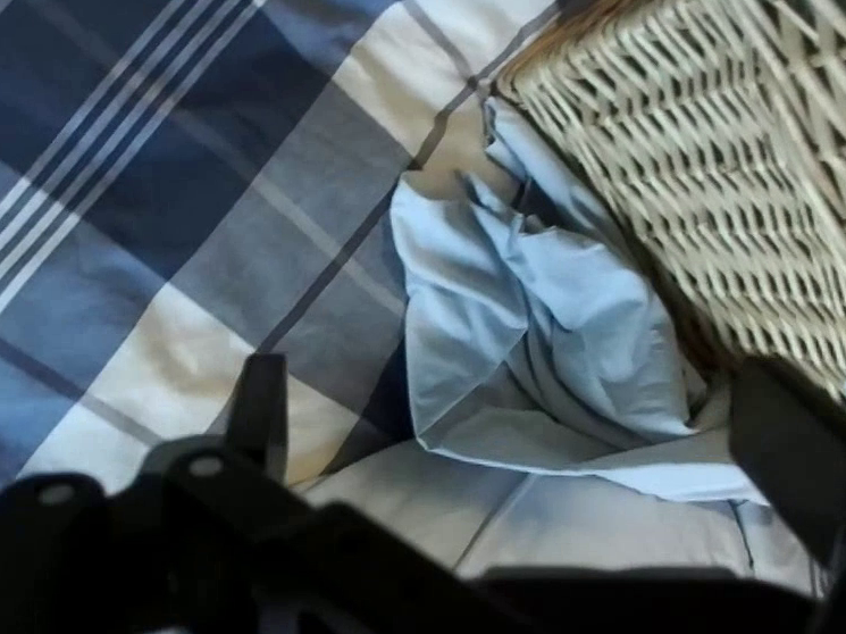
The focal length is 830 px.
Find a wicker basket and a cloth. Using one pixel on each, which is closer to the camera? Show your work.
Wicker basket: at (764, 97), depth ≈ 40.9 cm
Cloth: at (556, 390), depth ≈ 56.1 cm
Compare the depths: 40.9 < 56.1
Closer to the camera: wicker basket
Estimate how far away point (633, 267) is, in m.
0.532
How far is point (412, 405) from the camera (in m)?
0.539
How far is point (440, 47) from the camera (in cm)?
54.2
